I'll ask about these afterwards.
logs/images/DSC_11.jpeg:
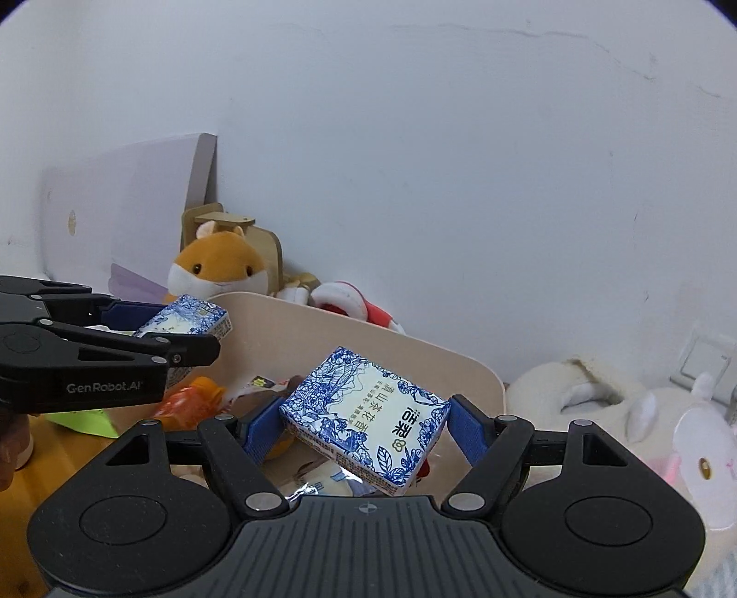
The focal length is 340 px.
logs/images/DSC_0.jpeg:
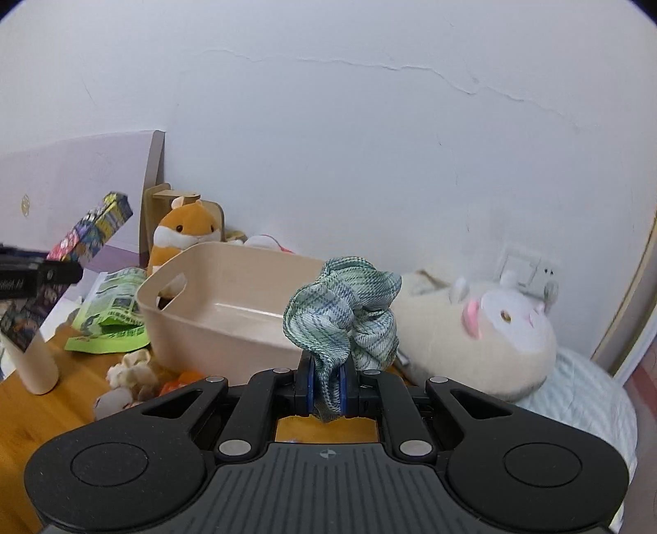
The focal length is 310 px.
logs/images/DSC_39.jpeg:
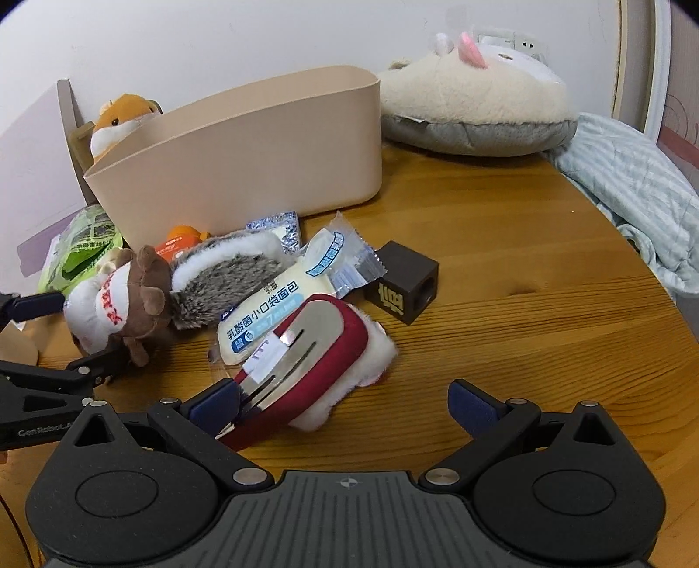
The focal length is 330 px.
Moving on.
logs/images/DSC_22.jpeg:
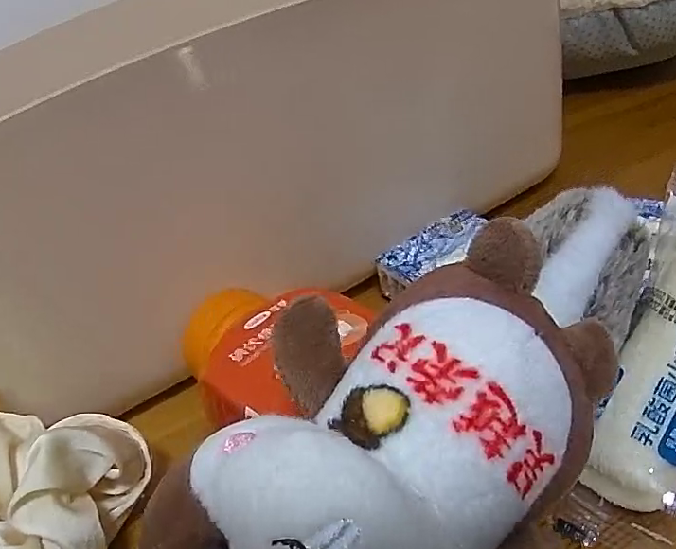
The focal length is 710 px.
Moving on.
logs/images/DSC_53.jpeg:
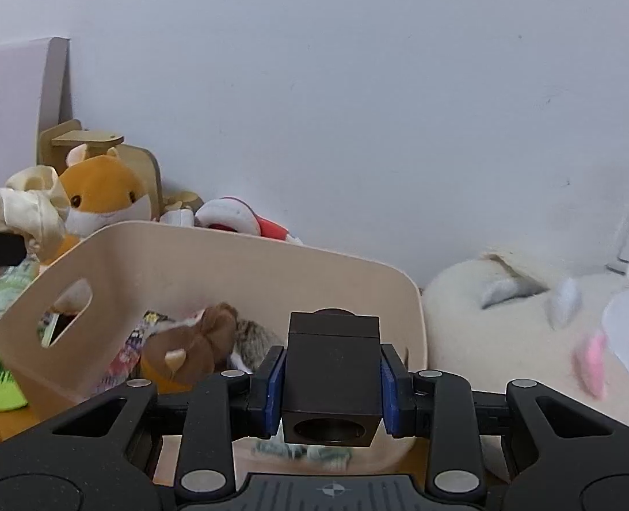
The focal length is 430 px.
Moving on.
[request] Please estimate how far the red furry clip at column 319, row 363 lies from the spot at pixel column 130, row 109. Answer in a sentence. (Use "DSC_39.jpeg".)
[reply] I'd say 42.8 cm.
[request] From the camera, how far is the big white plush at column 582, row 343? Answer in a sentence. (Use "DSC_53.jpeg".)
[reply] That's 23.8 cm.
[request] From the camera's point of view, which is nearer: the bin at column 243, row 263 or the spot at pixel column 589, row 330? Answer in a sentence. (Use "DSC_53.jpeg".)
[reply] That's the spot at pixel column 589, row 330.
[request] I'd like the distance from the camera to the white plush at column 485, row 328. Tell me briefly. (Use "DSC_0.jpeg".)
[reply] Looks like 33.9 cm.
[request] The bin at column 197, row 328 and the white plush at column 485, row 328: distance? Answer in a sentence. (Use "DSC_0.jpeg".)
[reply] That's roughly 33.0 cm.
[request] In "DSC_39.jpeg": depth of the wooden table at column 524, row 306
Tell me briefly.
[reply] Close to 20.1 cm.
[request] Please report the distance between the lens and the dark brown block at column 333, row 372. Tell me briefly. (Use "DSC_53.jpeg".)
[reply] Estimated at 12.4 cm.
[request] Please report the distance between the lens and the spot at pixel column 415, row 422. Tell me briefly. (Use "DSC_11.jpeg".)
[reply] About 12.9 cm.
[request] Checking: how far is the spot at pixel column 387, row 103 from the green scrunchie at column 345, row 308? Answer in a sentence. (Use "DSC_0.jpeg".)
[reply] It's about 48.6 cm.
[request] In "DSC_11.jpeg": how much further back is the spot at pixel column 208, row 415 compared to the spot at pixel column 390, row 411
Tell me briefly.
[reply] 14.9 cm, approximately.
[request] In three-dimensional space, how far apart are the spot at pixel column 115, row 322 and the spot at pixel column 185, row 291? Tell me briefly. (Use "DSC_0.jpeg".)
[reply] About 13.1 cm apart.
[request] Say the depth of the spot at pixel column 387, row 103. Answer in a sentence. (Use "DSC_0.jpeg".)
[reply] It's 46.9 cm away.
